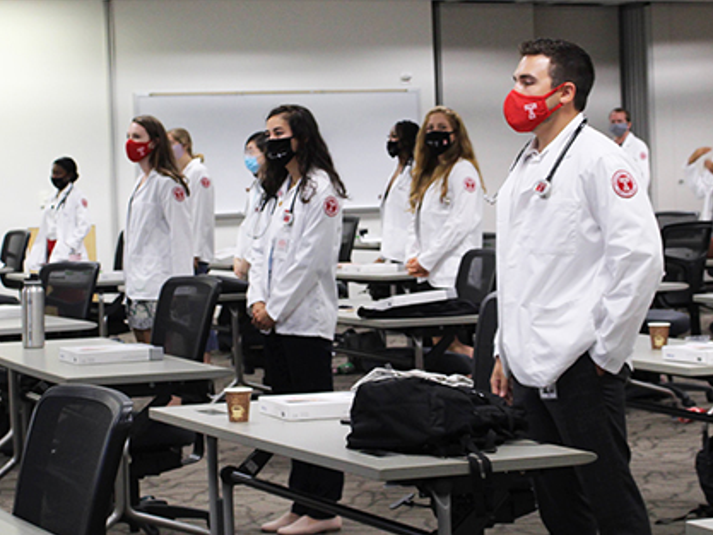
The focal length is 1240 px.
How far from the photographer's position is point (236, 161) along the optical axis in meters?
12.3

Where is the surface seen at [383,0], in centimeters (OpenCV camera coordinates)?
(28, -274, 1278)

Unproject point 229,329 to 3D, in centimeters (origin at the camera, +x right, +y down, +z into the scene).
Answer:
(-82, 40, 801)

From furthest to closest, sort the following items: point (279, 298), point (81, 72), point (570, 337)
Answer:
point (81, 72) > point (279, 298) > point (570, 337)

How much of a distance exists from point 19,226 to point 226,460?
6345 mm

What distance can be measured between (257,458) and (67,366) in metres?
0.95

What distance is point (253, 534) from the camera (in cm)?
461

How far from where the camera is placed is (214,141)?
40.0 ft

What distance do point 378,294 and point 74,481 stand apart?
571cm

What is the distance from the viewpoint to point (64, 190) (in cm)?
968

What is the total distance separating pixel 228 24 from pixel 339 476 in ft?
28.2

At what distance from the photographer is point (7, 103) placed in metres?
11.5

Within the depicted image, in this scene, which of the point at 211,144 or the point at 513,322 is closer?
the point at 513,322

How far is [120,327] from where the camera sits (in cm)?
836

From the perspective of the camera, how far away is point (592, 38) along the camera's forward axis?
14.2 metres

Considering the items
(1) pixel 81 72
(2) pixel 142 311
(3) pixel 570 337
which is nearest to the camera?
(3) pixel 570 337

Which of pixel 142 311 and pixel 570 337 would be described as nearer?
pixel 570 337

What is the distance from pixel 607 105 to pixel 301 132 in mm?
10166

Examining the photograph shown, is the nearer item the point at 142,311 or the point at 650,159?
the point at 142,311

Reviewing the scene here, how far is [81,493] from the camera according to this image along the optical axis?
2.29 metres

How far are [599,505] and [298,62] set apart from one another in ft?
32.8

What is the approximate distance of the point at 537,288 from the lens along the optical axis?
3.04m

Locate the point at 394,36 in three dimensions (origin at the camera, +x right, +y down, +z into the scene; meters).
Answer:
(0.39, -2.39, 12.85)
